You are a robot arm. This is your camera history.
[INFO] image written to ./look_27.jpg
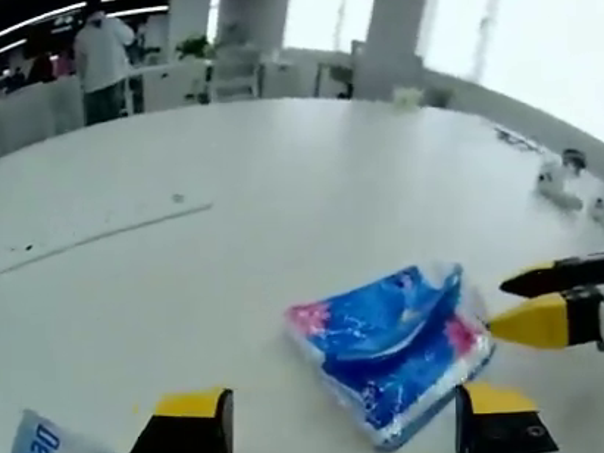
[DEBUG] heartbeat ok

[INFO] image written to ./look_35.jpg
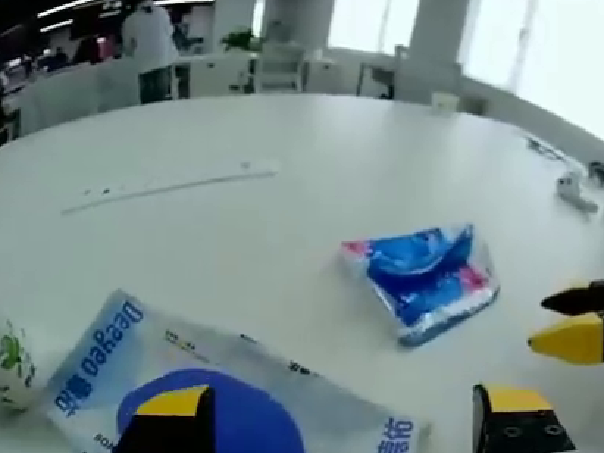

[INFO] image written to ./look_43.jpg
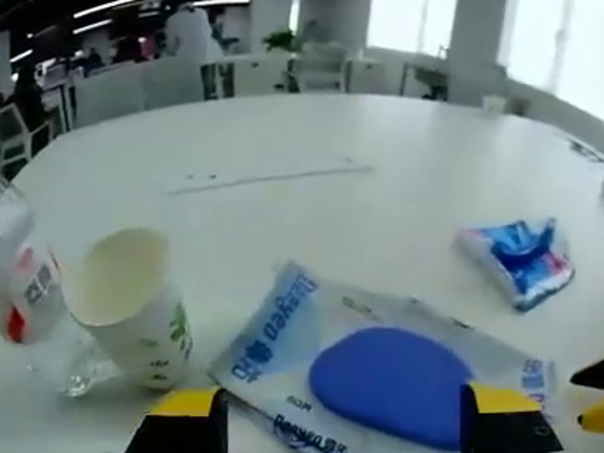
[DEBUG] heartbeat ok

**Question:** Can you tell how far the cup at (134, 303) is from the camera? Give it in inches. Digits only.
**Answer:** 5.2

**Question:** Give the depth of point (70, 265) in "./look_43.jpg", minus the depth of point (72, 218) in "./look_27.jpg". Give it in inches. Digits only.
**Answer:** -1.8

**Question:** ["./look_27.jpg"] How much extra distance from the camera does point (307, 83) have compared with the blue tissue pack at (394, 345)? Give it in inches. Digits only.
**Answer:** 115.4

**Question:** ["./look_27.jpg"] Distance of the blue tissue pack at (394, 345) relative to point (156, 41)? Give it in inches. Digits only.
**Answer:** 219.7

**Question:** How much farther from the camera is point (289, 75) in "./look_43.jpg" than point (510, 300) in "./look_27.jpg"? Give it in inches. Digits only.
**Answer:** 103.4

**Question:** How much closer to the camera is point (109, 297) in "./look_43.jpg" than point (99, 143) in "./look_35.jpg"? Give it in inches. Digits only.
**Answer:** 14.9

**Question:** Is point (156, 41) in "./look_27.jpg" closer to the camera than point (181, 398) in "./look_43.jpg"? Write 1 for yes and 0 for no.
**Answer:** 0

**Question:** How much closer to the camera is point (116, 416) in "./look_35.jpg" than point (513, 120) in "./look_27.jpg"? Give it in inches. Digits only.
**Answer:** 63.9

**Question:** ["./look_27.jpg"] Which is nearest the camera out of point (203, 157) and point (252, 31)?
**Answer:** point (203, 157)

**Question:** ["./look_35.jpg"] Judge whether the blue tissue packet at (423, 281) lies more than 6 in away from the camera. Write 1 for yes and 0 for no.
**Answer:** 1

